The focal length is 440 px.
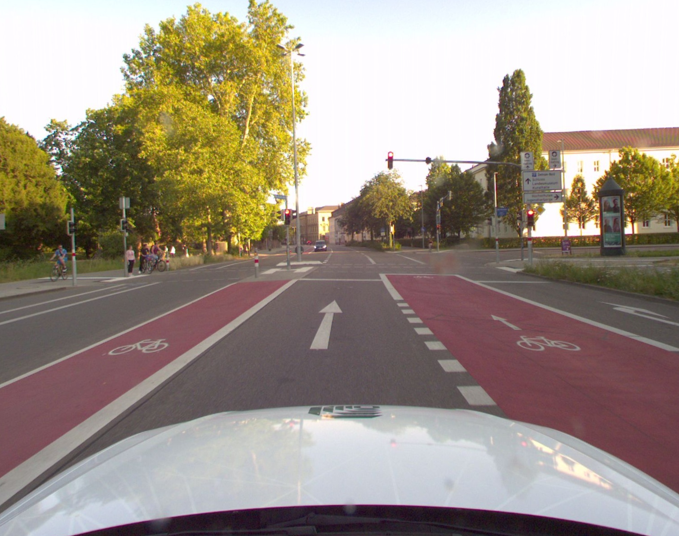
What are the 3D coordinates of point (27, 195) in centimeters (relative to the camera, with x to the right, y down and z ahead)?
(-2802, -645, 3880)

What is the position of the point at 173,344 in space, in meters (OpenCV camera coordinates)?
(-2.54, 1.14, 6.74)

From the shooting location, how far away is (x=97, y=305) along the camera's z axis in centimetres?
1220

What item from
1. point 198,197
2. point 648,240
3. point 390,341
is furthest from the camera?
point 648,240

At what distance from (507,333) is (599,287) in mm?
8375

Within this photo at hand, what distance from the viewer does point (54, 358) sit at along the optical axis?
636 centimetres

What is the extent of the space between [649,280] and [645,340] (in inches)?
266

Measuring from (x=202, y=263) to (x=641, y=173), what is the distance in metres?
49.1

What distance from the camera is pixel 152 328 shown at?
27.1ft

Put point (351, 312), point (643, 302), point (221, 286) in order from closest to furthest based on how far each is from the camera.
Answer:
1. point (351, 312)
2. point (643, 302)
3. point (221, 286)

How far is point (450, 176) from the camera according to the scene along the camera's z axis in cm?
6024

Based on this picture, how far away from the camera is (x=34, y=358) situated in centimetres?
642

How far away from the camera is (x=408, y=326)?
25.7ft

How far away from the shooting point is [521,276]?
61.7 ft

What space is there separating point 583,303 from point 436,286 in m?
4.69

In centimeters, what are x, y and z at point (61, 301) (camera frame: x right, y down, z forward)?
(-880, 103, 1386)

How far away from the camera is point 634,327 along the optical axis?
25.1 ft

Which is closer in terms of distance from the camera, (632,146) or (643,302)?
(643,302)

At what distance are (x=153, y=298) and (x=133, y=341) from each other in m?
6.60

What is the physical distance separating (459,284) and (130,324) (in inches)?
408

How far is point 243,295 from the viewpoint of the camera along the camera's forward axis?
1255 centimetres

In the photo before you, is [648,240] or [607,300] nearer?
[607,300]

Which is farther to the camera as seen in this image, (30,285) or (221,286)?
(30,285)
